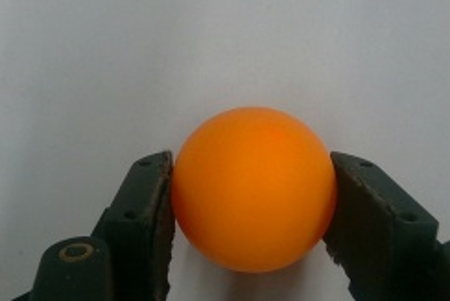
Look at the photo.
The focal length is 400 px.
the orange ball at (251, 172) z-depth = 3.0 inches
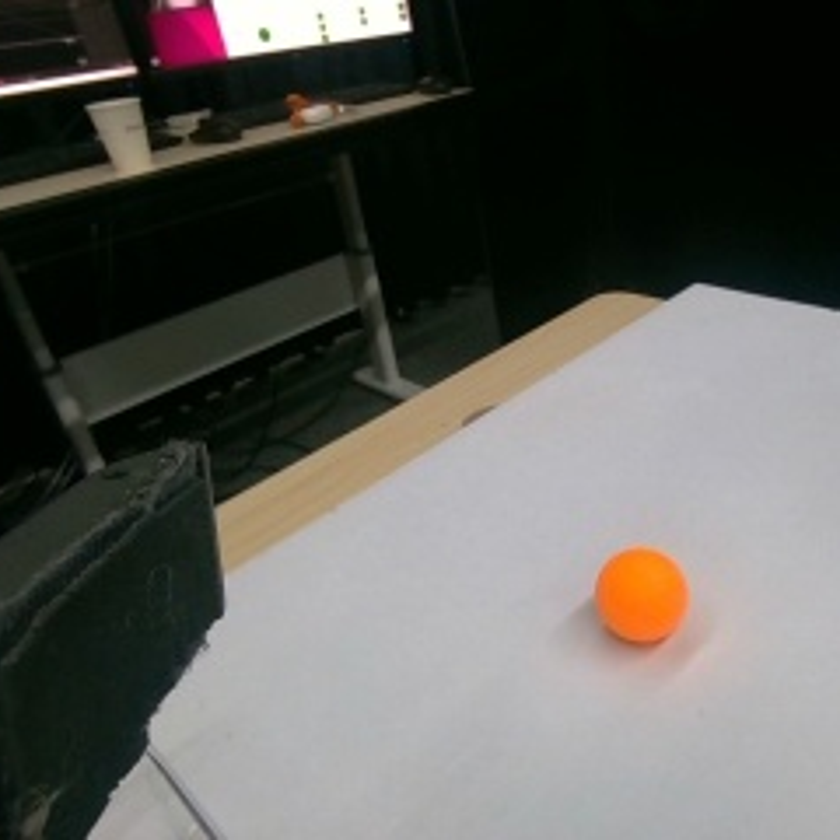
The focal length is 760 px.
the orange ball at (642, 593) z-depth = 12.6 inches
